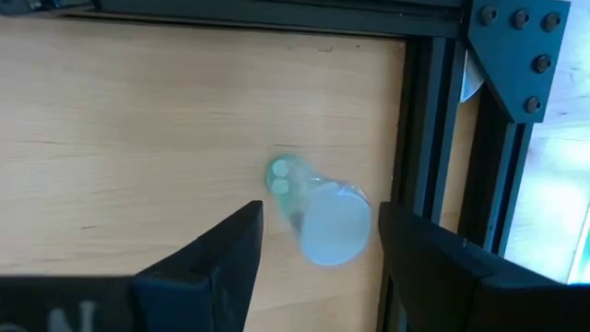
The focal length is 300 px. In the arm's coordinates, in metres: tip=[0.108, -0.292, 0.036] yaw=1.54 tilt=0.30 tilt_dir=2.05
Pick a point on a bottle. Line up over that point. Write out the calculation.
Bottle: pixel (324, 207)
Going straight down, the gripper lands at: (322, 215)
Gap right in the image ~ -0.005 m
Gap up in the image ~ 0.009 m
Image right, in the arm's axes = (cos(yaw), sin(yaw)) = (cos(1.54), sin(1.54)) = (0.031, 1.000)
Image up, in the arm's axes = (-sin(yaw), cos(yaw)) = (-1.000, 0.031)
Move = gap right * image right + gap up * image up = -0.005 * (0.031, 1.000) + 0.009 * (-1.000, 0.031) = (-0.009, -0.005) m
Goal = tip + move = (0.108, -0.292) + (-0.009, -0.005) = (0.099, -0.297) m
Distance to move = sqrt((-0.009)**2 + (-0.005)**2) = 0.010 m
Already lined up (within 0.02 m)? 0.010 < 0.02, so yes
